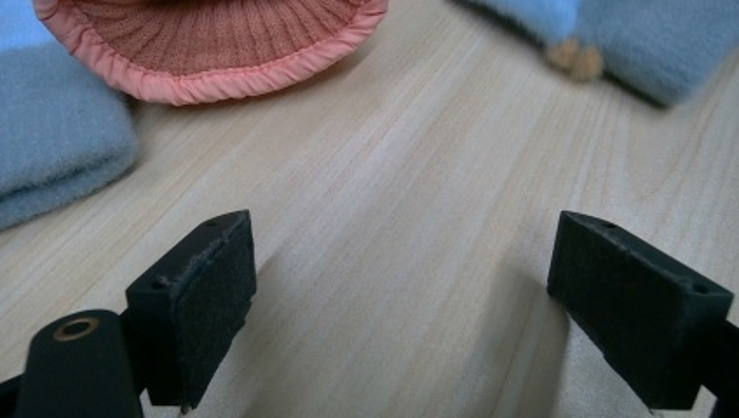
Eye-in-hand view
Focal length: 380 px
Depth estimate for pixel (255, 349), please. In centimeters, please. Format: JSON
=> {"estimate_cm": 9.8}
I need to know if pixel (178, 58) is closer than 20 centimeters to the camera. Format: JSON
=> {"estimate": true}
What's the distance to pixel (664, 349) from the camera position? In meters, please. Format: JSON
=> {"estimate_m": 0.062}
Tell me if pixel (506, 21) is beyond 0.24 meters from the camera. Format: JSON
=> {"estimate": false}
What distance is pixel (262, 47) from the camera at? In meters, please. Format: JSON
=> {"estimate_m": 0.127}
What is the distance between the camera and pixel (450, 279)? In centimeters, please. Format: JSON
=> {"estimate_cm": 10.6}
